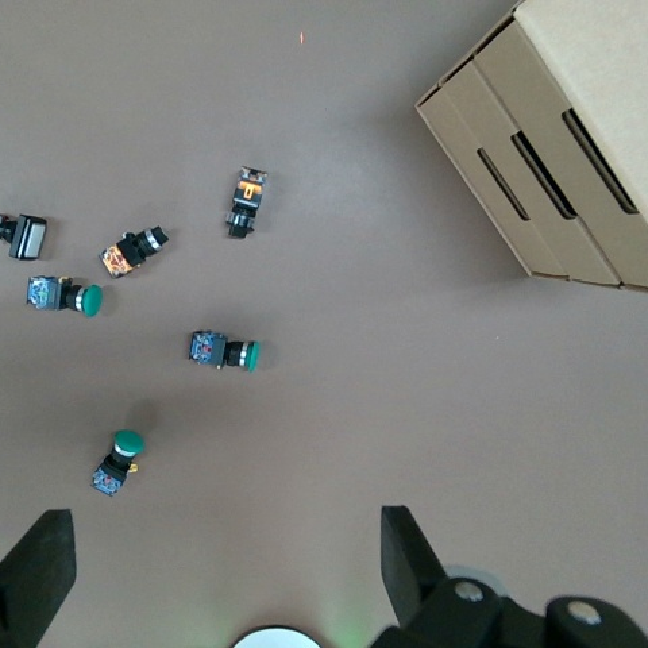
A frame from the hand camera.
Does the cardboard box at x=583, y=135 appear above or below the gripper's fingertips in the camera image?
In the camera image, the cardboard box at x=583, y=135 is above the gripper's fingertips.
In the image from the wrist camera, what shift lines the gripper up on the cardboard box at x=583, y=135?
The lateral and vertical move bringing the gripper in line with the cardboard box is 0.235 meters to the right and 0.168 meters up.
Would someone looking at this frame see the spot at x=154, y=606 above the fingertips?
No.
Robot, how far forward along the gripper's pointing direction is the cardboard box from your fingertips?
Moving straight along its axis, the tool tip reaches the level of the cardboard box after 0.212 meters.
